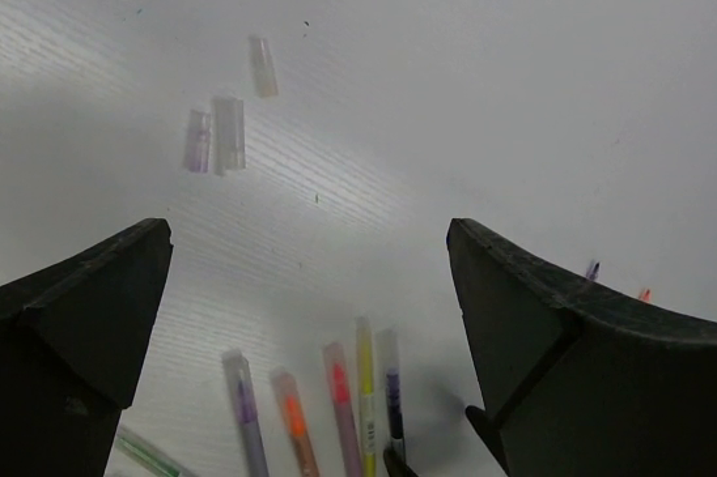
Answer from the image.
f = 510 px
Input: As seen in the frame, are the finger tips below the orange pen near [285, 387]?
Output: no
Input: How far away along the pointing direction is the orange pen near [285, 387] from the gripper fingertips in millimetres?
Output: 18mm
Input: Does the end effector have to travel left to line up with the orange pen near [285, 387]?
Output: yes
